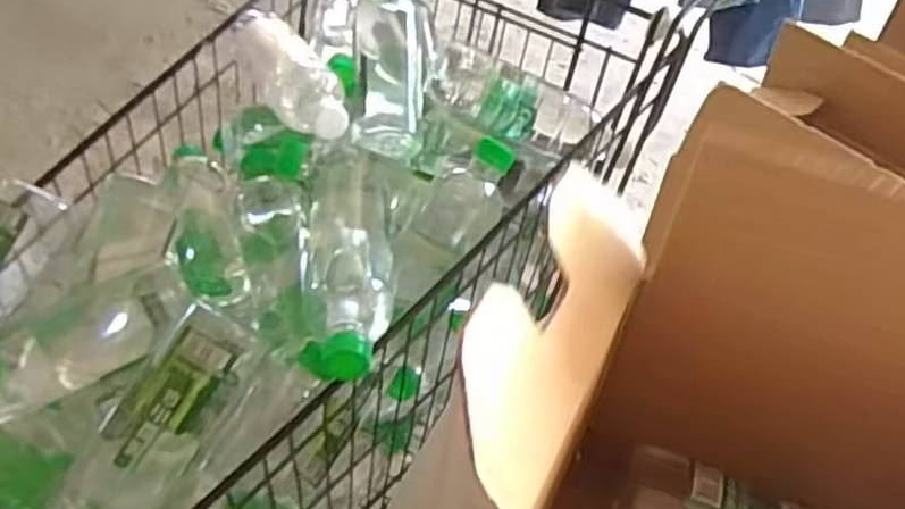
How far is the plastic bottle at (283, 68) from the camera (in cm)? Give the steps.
Endpoints: (238, 19), (339, 138)
Physical span ≈ 14.6 cm
Span in pixels = √((339 − 238)² + (138 − 19)²) = 156 px
Focal length ≈ 760 px
Depth = focal length × physical span / span in pixels = 760 × 14.6 / 156 = 71.1 cm
